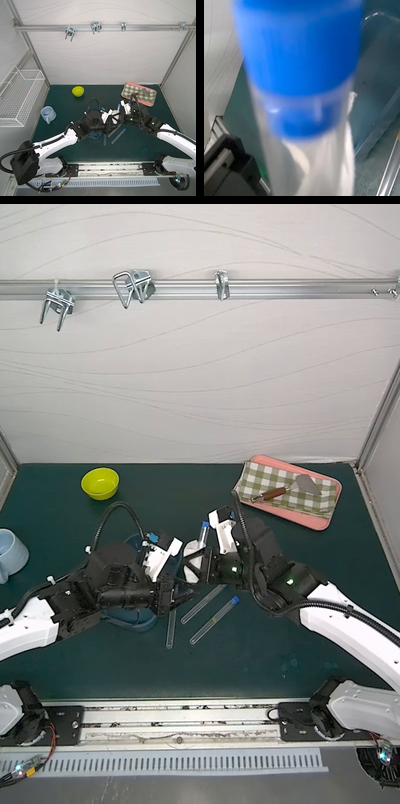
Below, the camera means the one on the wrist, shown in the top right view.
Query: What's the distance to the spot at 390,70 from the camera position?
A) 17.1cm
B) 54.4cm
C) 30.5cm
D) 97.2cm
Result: C
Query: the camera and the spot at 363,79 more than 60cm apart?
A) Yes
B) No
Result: B
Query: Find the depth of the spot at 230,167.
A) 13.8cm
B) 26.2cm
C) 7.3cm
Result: A
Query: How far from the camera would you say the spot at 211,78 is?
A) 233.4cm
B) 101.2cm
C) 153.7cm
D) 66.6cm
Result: D
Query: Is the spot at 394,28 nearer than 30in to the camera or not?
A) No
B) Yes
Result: B
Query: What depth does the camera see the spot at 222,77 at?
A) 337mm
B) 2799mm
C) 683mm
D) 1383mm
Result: C
